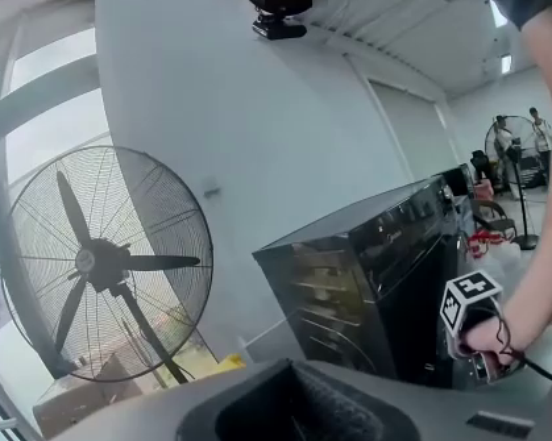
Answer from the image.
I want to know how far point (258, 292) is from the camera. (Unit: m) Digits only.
1.100
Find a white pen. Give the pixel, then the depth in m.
No white pen in view
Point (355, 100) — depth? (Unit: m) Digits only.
1.916
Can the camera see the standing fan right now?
Yep
